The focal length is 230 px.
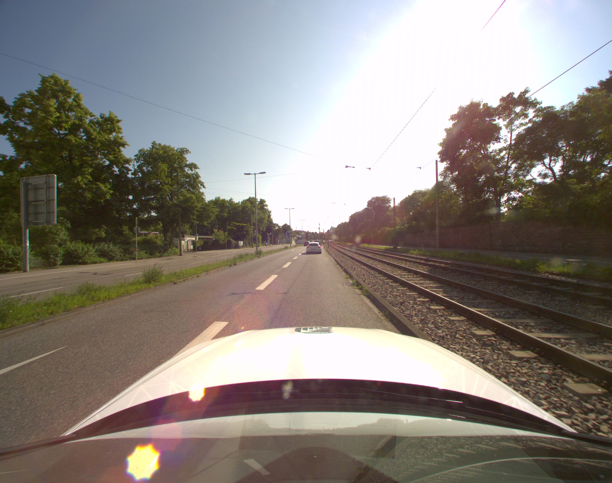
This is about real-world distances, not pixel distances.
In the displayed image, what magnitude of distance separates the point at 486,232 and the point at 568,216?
6.64 m

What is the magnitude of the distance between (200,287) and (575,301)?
31.6ft

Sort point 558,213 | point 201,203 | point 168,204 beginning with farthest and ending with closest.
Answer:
1. point 201,203
2. point 168,204
3. point 558,213

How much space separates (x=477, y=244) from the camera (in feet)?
70.1

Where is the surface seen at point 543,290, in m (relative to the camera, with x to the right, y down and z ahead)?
(5.91, 1.26, 5.80)

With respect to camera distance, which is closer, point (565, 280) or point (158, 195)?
point (565, 280)

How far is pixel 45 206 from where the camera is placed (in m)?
13.7

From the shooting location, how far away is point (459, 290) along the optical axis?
650 centimetres

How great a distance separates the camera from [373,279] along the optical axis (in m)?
8.28

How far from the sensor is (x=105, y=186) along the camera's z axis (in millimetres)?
21787

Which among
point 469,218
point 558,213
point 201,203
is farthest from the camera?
point 201,203

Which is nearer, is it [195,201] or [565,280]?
[565,280]

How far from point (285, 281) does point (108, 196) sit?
22768 mm

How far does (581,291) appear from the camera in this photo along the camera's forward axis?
608 centimetres

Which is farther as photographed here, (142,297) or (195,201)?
(195,201)

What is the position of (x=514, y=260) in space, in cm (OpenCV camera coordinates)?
(1002, 101, 1123)

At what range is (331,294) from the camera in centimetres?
651

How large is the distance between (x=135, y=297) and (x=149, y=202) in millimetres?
29623

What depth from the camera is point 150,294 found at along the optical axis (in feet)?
21.9

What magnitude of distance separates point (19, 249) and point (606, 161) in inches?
1396

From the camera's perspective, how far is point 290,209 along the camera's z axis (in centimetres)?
5110

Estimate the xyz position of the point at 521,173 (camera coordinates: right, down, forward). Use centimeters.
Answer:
(1449, -455, 1573)

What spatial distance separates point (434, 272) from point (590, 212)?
10.4 m
